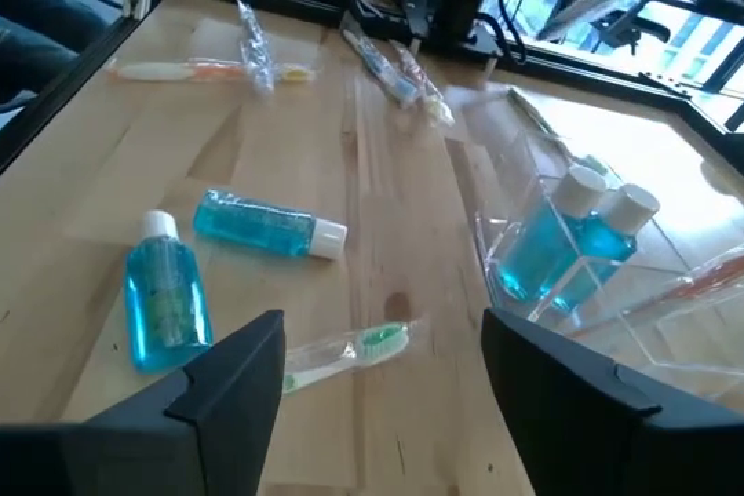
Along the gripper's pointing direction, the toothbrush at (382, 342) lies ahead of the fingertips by 0.10 m.
